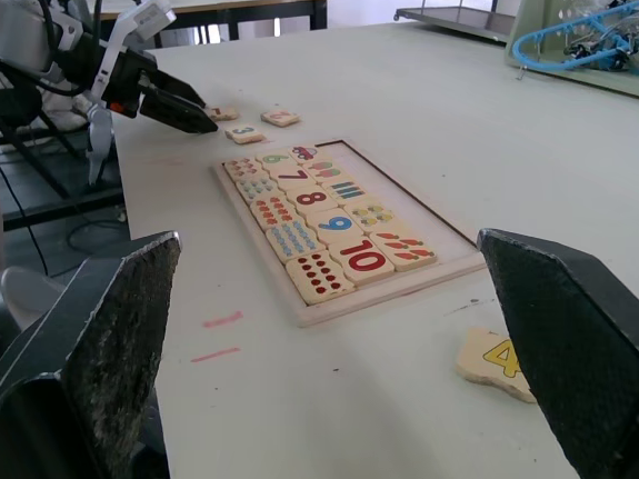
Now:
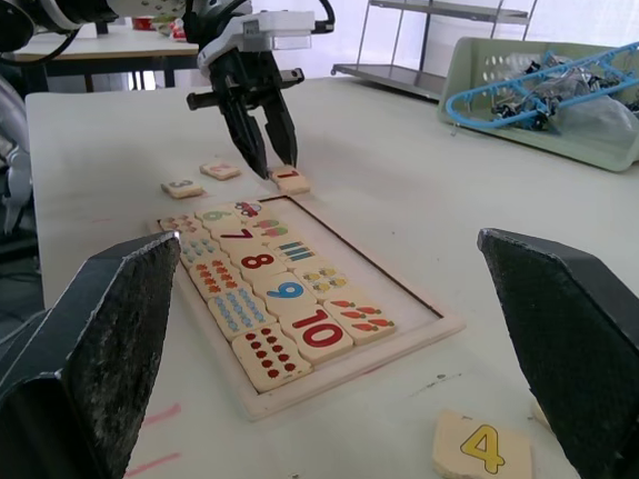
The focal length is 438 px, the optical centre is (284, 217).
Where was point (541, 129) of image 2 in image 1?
[621, 69]
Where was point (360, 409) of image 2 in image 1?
[396, 322]
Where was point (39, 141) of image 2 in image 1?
hidden
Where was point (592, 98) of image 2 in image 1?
out of view
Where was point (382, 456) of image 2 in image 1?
[412, 359]
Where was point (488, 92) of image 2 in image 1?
[562, 31]
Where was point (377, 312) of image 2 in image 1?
[419, 244]
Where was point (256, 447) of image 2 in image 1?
[303, 346]
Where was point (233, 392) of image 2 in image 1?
[286, 304]
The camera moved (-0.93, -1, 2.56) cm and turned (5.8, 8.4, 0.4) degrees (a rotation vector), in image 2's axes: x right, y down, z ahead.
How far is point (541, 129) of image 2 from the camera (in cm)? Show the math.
Same point in image 1: (621, 69)
Lens distortion: too large to triangulate
Depth: about 56.1 cm
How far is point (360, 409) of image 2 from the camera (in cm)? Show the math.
Same point in image 1: (396, 322)
Lens distortion: small
With the camera's turn undone = (396, 322) rotated by (-5.8, -8.4, -0.4) degrees = (333, 366)
Shift in y = 366 - 409 = -43 px
Pixels from centre = 366 - 217 = 149 px
Depth = (focal length * move down - pixels from centre * move ahead) / shift = (438 * (-1) - 149 * 2.56) / (-43) = (-438 - 381.44) / (-43) = -819.44 / (-43) = 19.1 cm
